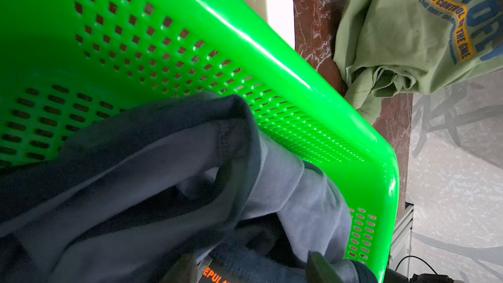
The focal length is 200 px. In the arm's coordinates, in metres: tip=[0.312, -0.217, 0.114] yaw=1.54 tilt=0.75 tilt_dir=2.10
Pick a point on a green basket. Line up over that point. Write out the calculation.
Green basket: pixel (87, 45)
Spot straight below the gripper: (221, 238)
Gap right in the picture ≈ -0.055 m
Gap up in the picture ≈ 0.099 m
Picture right, in the arm's axes = (cos(yaw), sin(yaw)) = (cos(1.54), sin(1.54)) = (0.031, 1.000)
Picture up, in the arm's axes = (-sin(yaw), cos(yaw)) = (-1.000, 0.031)
Move = gap right × picture right + gap up × picture up = -0.055 × (0.031, 1.000) + 0.099 × (-1.000, 0.031) = (-0.101, -0.052) m
Goal = tip + move = (0.312, -0.217) + (-0.101, -0.052) = (0.211, -0.269) m
Distance to move = √((-0.101)² + (-0.052)²) = 0.114 m
Lined up already (within 0.02 m)? 0.114 ≥ 0.02, so no
